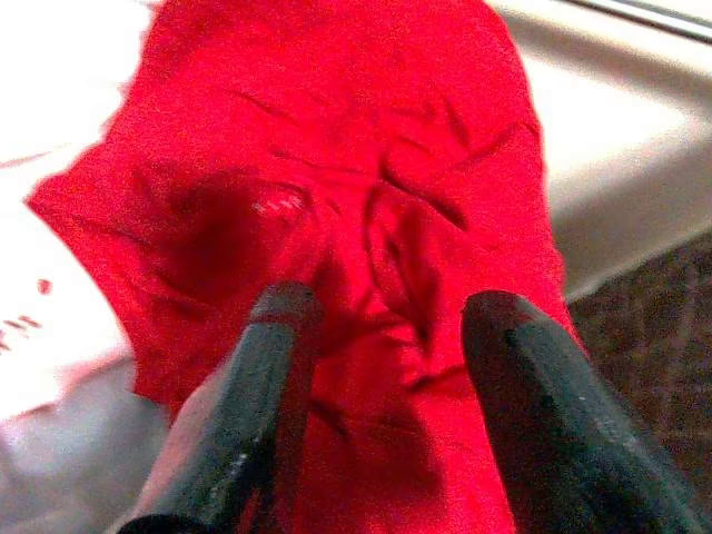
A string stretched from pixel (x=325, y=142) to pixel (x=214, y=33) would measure 0.086 m.
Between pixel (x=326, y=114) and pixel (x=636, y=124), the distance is 0.216 m.
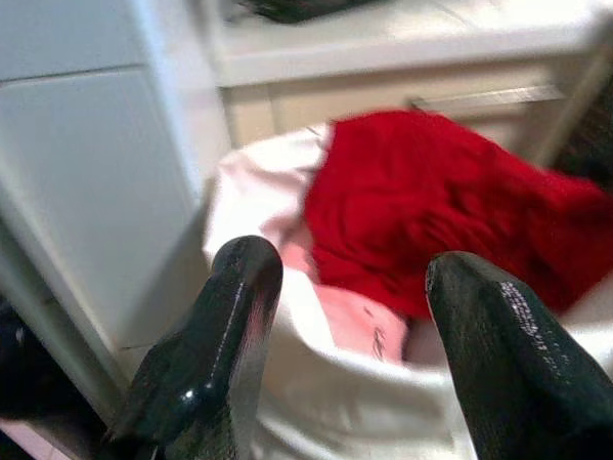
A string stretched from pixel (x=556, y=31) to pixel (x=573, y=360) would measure 0.613 m.
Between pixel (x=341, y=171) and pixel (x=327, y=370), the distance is 0.271 m.
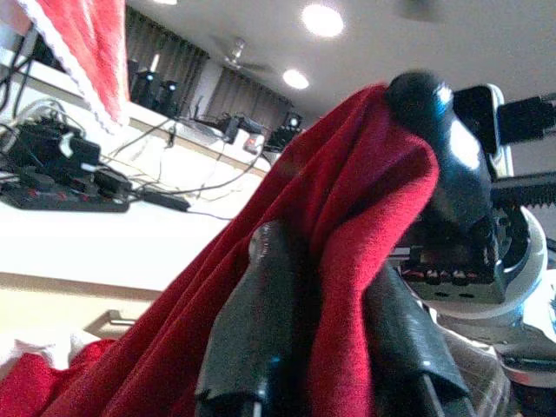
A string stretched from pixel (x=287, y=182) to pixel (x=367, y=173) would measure 0.032 m.
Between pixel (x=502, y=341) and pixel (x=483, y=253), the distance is 0.117 m.
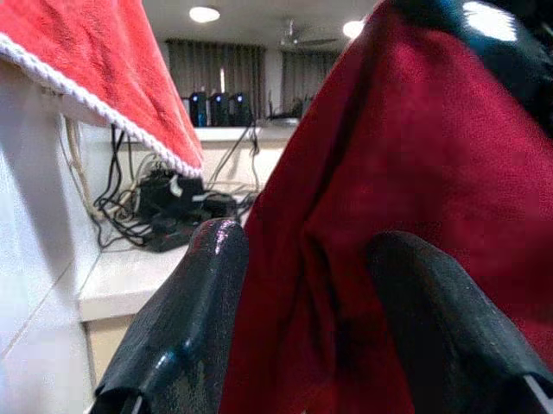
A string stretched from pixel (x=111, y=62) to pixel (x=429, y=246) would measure 0.312 m.
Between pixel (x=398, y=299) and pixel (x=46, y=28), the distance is 0.321 m.
